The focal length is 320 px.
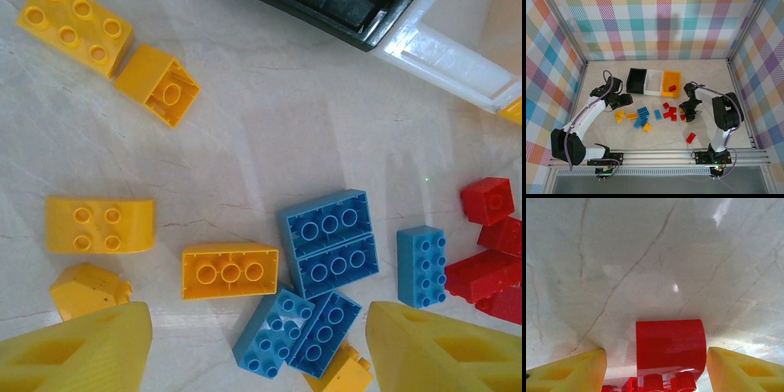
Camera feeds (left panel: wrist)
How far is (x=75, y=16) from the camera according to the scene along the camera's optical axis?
16.7 cm

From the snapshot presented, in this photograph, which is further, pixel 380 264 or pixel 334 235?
pixel 380 264

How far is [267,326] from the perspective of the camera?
8.88 inches

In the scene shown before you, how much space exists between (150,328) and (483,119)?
1.047ft

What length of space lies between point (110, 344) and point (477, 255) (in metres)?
0.33

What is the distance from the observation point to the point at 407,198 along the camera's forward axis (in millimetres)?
270

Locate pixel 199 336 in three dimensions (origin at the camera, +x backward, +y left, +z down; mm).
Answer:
(-232, 41, 102)

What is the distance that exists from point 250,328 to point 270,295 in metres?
0.03

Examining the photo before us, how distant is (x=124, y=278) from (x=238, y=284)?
0.248 ft

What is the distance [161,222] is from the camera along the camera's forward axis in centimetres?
21.4

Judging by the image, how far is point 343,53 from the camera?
0.774ft

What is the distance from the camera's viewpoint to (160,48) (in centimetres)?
20.0

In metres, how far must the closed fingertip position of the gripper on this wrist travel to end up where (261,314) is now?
0.15

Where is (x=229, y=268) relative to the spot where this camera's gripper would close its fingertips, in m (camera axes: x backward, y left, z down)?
(-0.123, 0.019, 0.013)

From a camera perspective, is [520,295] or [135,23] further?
[520,295]

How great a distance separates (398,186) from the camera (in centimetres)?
26.5

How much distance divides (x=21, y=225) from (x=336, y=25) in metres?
0.23

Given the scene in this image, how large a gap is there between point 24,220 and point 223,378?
0.17 m

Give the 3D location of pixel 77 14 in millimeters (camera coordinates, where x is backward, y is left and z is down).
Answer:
(-165, 94, -95)

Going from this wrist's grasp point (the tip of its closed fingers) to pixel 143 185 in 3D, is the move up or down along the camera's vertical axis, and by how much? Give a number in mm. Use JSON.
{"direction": "up", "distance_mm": 43}

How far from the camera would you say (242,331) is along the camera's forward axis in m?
0.24

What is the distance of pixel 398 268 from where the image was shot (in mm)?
276

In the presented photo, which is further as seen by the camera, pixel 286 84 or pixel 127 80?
pixel 286 84

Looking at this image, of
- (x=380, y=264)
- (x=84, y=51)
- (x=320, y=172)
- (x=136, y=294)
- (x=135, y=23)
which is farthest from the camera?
(x=380, y=264)

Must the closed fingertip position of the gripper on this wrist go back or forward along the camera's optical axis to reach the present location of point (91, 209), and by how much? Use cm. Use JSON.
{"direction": "forward", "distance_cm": 9.0}

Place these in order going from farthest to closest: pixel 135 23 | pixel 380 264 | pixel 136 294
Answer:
1. pixel 380 264
2. pixel 136 294
3. pixel 135 23

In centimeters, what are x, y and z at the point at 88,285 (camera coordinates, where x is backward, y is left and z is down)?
(-17.8, 9.4, 4.9)
